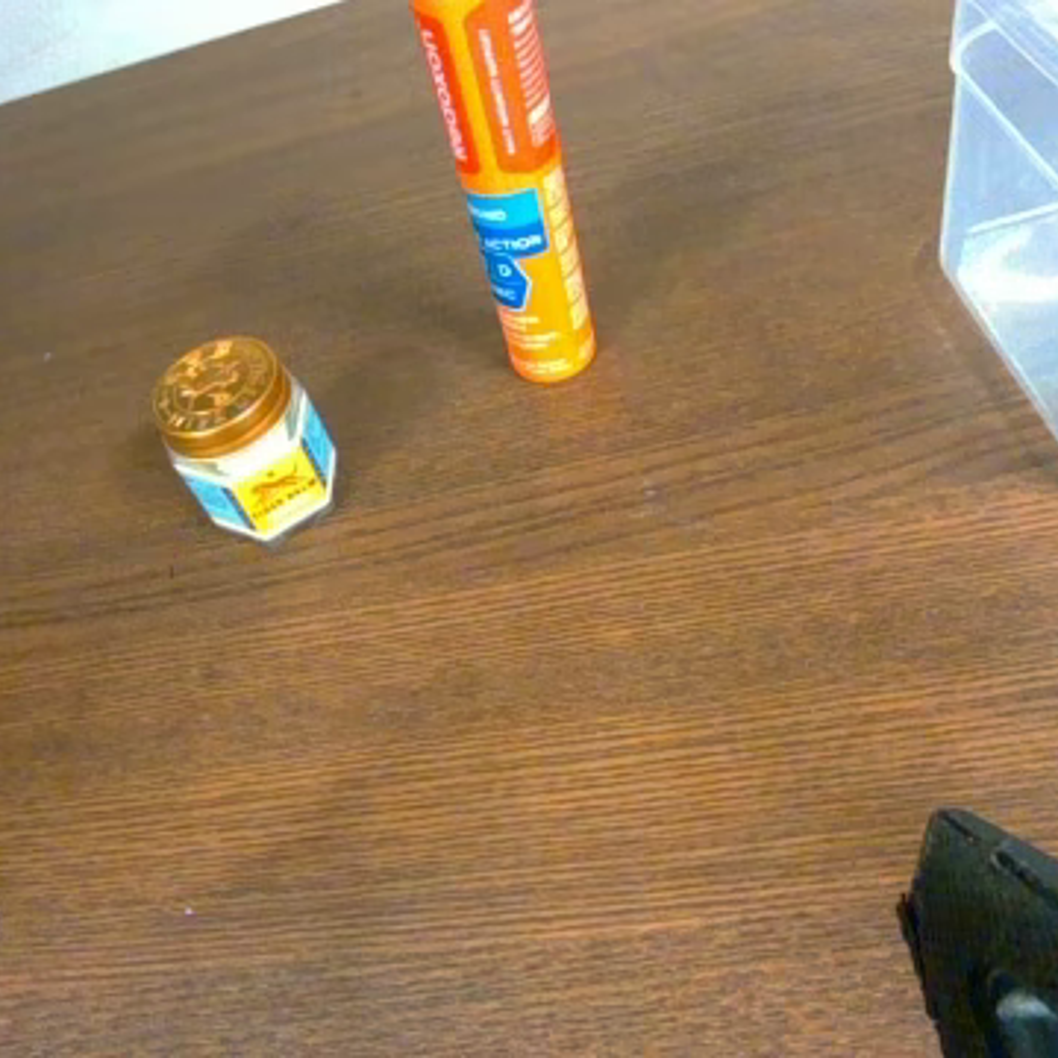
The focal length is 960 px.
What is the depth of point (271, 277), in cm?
38.5
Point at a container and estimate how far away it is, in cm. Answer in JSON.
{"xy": [504, 107], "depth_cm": 23.4}
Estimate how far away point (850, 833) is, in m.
0.200
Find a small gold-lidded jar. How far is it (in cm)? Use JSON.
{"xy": [236, 415], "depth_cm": 26.1}
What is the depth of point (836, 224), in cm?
31.8
